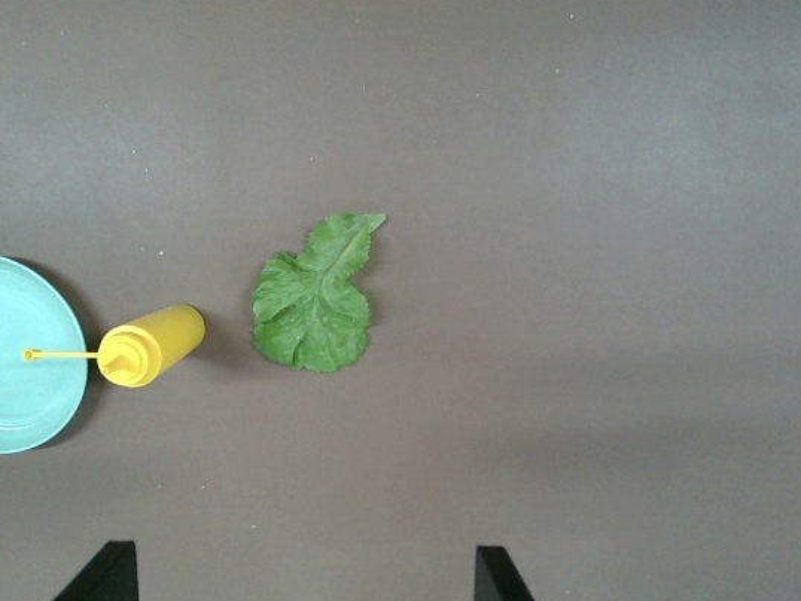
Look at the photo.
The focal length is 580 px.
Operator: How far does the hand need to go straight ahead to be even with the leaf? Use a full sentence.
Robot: Measured along the approach axis, the fingertips are short of the leaf by 0.395 m.
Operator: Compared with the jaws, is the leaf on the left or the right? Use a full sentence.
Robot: To center on the leaf, the arm must translate left.
